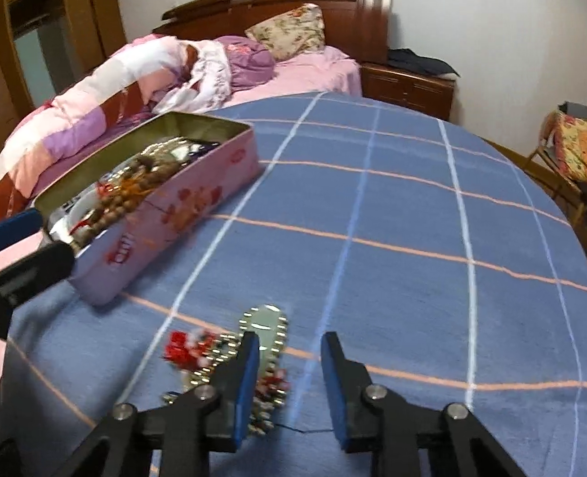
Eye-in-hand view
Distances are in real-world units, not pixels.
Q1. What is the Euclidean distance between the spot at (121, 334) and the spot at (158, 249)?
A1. 7.2 cm or so.

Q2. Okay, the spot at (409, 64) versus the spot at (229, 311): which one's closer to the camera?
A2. That would be the spot at (229, 311).

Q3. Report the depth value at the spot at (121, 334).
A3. Looks like 14.7 cm.

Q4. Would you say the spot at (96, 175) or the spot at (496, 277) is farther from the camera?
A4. The spot at (96, 175) is further away.

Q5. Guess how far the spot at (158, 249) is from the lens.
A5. Roughly 19.4 cm from the viewpoint.

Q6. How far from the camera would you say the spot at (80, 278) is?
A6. It's 14.0 cm away.

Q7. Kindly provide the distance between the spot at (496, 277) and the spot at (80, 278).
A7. Roughly 28.8 cm.

